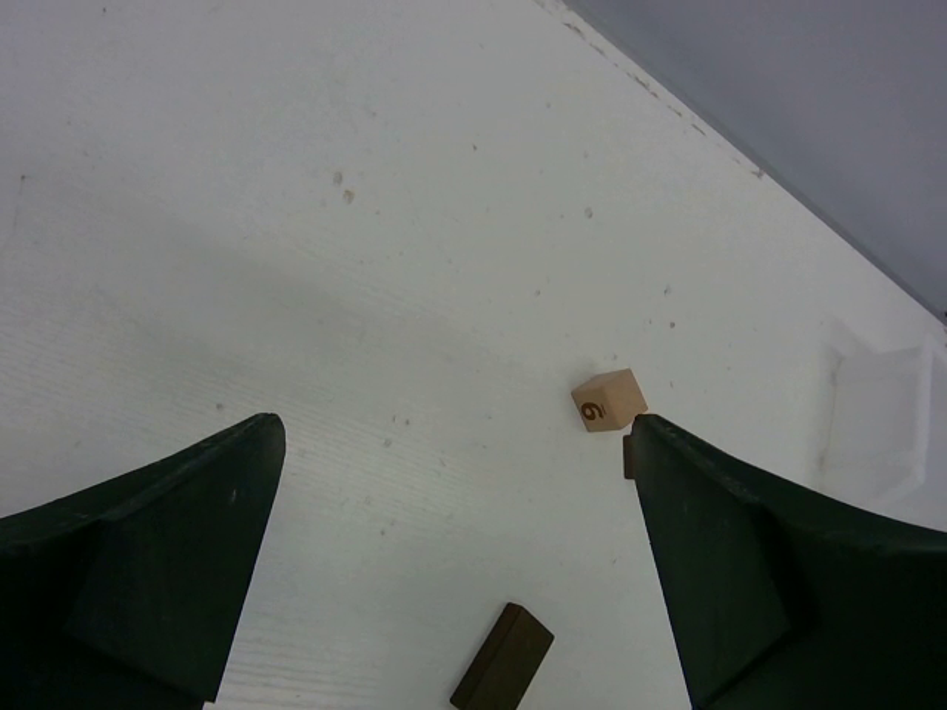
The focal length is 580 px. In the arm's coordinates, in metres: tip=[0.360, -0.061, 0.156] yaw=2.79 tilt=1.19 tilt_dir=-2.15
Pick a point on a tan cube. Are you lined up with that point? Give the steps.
Tan cube: pixel (610, 400)
Where the gripper would land if it went straight down: (297, 489)
Gap right in the picture ~ 0.178 m
Gap up in the picture ~ 0.059 m
Picture right, in the arm's axes = (cos(yaw), sin(yaw)) = (cos(2.79), sin(2.79)) = (-0.939, 0.344)
Picture up, in the arm's axes = (-sin(yaw), cos(yaw)) = (-0.344, -0.939)
Move = gap right * picture right + gap up * picture up = 0.178 * (-0.939, 0.344) + 0.059 * (-0.344, -0.939) = (-0.187, 0.006) m
Target = tip + move = (0.360, -0.061) + (-0.187, 0.006) = (0.173, -0.055) m
Distance to move = sqrt((-0.187)**2 + 0.006**2) = 0.187 m
Lined up (within 0.02 m)? 0.187 >= 0.02, so no
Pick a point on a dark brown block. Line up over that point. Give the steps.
Dark brown block: pixel (494, 684)
Where the gripper would land if it went straight down: (297, 489)
Gap right in the picture ~ 0.108 m
Gap up in the picture ~ -0.097 m
Picture right, in the arm's axes = (cos(yaw), sin(yaw)) = (cos(2.79), sin(2.79)) = (-0.939, 0.344)
Picture up, in the arm's axes = (-sin(yaw), cos(yaw)) = (-0.344, -0.939)
Move = gap right * picture right + gap up * picture up = 0.108 * (-0.939, 0.344) + (-0.097) * (-0.344, -0.939) = (-0.068, 0.128) m
Target = tip + move = (0.360, -0.061) + (-0.068, 0.128) = (0.292, 0.067) m
Distance to move = sqrt((-0.068)**2 + 0.128**2) = 0.145 m
Lined up already (within 0.02 m)? 0.145 >= 0.02, so no
